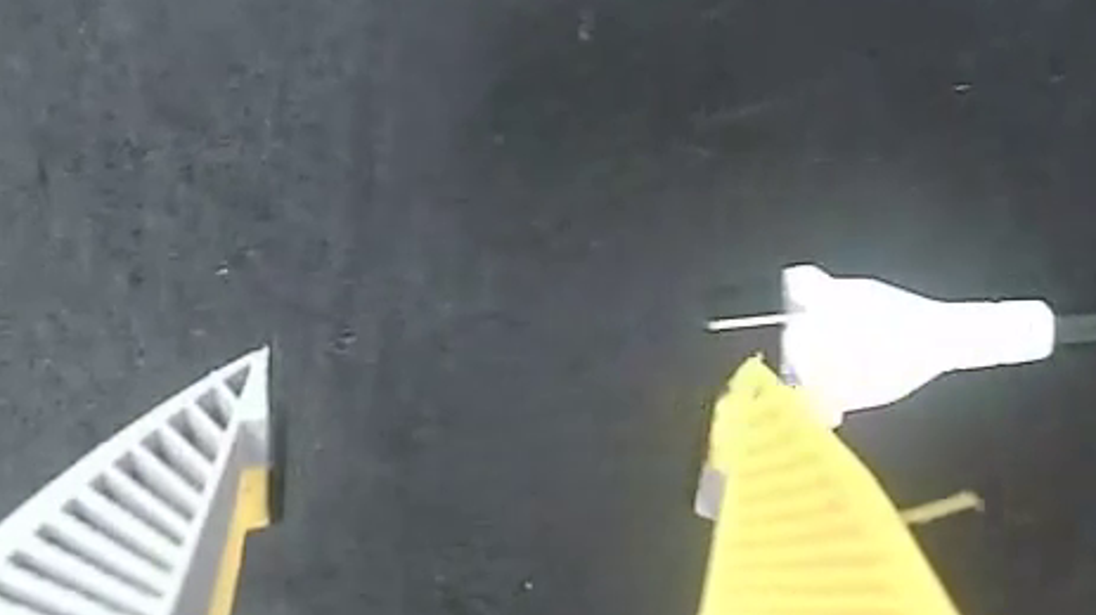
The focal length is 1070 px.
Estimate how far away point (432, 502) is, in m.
0.17
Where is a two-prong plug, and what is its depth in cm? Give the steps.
Pixel: (893, 337)
Opposite edges: (871, 409), (890, 285)
Apparent size = sqrt((890 - 871)^2 + (409 - 285)^2) = 125 px
True size: about 2.0 cm
Depth = focal length * true size / apparent size = 1070 * 2.0 / 125 = 17.1 cm
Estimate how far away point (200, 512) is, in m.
0.10
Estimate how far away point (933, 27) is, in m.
0.15
